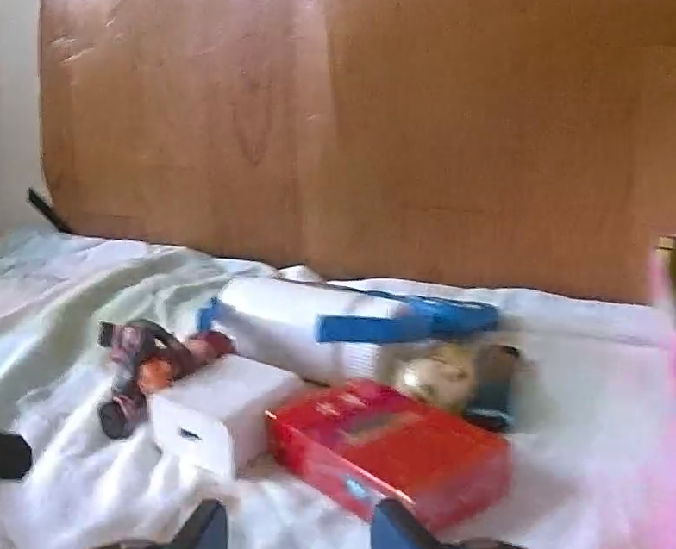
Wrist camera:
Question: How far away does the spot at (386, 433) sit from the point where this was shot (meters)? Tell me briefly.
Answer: 0.243 m from the camera.

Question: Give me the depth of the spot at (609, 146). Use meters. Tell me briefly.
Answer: 0.428 m.

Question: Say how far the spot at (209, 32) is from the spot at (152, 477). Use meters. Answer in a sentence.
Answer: I get 0.404 m.

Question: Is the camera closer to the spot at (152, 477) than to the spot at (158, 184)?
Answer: Yes

